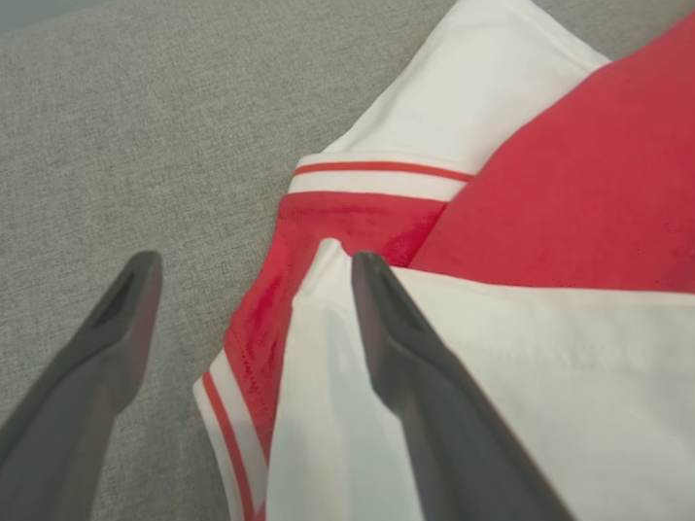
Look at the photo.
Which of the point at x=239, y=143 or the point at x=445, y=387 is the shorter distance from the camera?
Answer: the point at x=445, y=387
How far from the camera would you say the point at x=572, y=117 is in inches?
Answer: 7.3 in
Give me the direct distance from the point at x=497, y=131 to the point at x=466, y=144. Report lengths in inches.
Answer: 0.6 in
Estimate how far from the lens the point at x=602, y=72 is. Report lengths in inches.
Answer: 8.0 in
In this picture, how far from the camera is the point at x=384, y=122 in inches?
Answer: 7.3 in
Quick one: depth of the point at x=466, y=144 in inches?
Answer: 7.2 in
